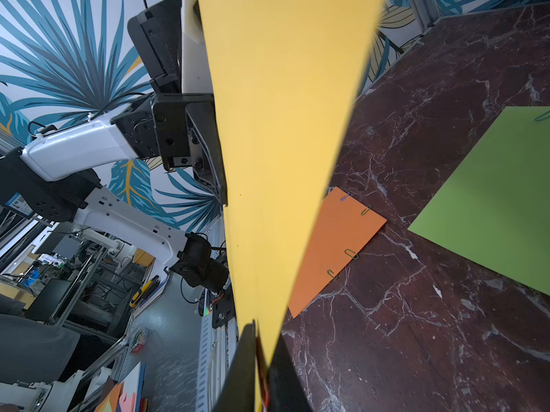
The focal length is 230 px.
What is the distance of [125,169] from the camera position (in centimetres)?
69.0

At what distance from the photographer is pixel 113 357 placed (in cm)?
75.2

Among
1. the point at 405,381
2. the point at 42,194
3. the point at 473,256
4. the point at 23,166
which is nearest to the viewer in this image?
the point at 405,381

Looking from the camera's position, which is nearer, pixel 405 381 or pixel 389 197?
pixel 405 381

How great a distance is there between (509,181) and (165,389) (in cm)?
69.1

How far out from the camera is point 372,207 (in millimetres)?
411

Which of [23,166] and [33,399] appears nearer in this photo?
[23,166]

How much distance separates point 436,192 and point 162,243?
0.48 m

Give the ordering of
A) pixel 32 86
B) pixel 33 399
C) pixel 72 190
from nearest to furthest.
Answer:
pixel 72 190 < pixel 32 86 < pixel 33 399

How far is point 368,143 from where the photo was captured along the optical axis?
50.9 centimetres

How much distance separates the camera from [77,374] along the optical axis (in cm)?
81.4

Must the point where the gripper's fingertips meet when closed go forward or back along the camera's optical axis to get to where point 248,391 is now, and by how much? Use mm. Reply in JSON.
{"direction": "back", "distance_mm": 33}

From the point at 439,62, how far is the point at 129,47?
0.70 metres

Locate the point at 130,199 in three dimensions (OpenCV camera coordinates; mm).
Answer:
(-489, -19, 746)

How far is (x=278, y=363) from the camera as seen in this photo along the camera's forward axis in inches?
2.82

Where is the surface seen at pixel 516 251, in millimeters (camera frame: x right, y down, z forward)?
(247, 43, 258)

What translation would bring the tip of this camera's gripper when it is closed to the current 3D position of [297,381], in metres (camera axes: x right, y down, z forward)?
(0.013, -0.003, -0.029)

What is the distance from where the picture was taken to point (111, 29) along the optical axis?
512 millimetres

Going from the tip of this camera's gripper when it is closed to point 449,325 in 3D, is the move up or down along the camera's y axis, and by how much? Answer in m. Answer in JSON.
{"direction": "down", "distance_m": 0.069}

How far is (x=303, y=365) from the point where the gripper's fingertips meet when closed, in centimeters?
29.7

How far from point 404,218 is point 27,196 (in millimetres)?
574

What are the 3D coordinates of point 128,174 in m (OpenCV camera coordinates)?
(-0.466, -0.094, 0.698)

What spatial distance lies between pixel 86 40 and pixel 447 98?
779 mm

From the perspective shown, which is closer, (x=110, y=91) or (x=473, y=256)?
(x=473, y=256)

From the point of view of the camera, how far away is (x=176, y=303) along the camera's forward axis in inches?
26.82

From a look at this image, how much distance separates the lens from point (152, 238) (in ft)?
1.44

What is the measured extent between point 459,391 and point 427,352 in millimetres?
35
